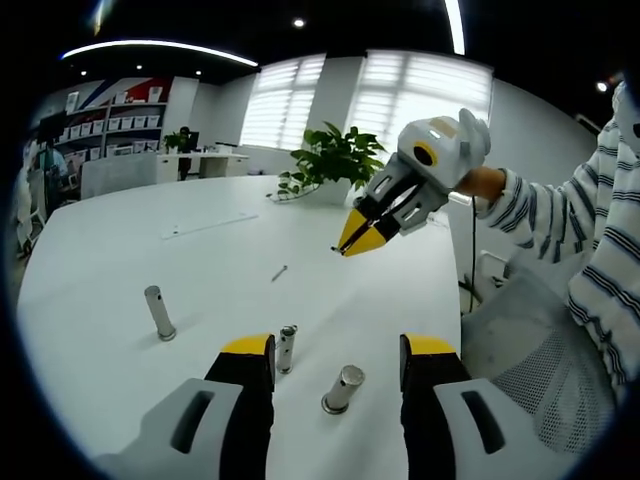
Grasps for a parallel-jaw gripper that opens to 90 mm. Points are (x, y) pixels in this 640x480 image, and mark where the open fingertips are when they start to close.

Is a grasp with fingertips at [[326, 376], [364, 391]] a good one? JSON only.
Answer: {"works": true}

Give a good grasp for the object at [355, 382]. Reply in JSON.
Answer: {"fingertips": [[325, 371], [366, 406]]}

